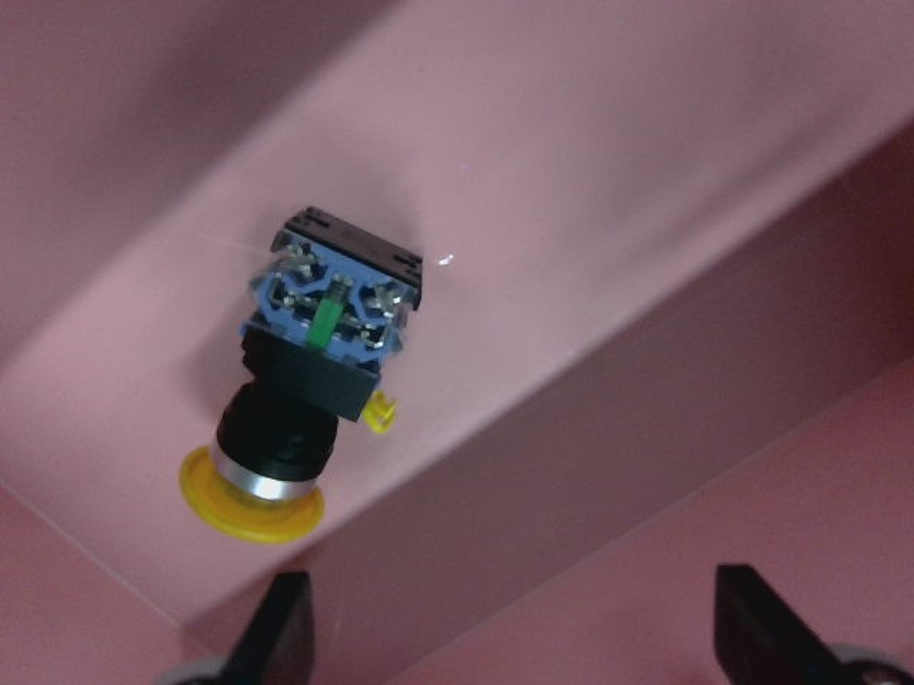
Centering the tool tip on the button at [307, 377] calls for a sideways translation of 4.7 centimetres to the left.
